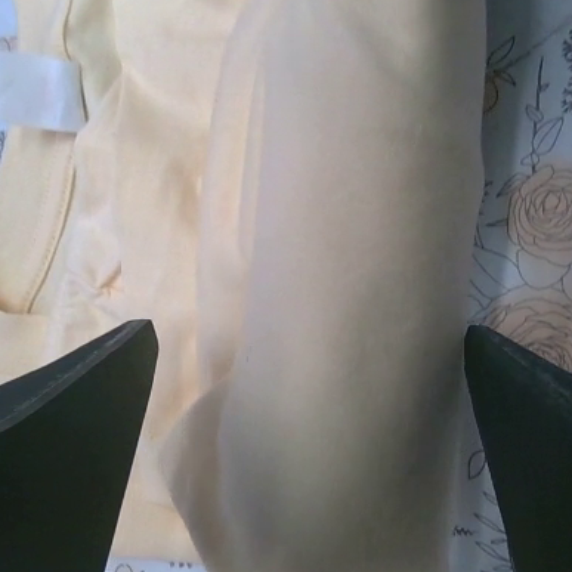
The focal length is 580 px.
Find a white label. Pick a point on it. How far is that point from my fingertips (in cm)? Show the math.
Where the fingertips would meet: at (308, 337), depth: about 14.9 cm
White label: at (37, 90), depth: about 21.2 cm
Ahead = object depth - fingertip depth = 21.2 - 14.9 = 6.3 cm
Right of the fingertips: about -10.0 cm
Down from the fingertips: about -8.3 cm
Straight-line distance = sqrt(ahead^2 + right^2 + down^2) = sqrt(6.3^2 + (-10.0)^2 + (-8.3)^2) = 14.4 cm
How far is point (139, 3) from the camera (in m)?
0.198
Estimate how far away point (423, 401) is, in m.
0.124
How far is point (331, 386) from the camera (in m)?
0.118
